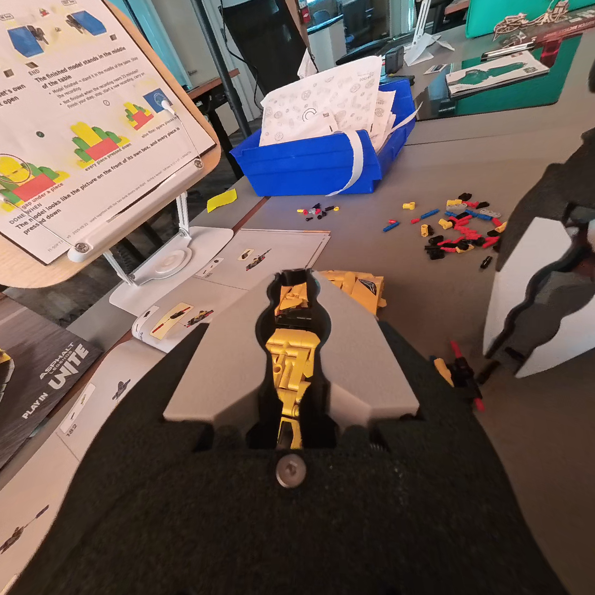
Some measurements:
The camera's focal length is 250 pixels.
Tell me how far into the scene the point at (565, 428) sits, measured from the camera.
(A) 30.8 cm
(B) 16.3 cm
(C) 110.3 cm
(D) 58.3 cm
(B) 16.3 cm
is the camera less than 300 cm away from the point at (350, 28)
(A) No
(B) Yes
(A) No
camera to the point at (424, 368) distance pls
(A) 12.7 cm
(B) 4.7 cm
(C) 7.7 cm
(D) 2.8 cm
(C) 7.7 cm
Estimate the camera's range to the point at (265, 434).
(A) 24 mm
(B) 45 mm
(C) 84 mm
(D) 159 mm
(D) 159 mm
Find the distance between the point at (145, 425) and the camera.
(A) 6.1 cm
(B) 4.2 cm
(A) 6.1 cm
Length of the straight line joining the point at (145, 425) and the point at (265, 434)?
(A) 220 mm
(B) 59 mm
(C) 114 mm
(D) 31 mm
(C) 114 mm
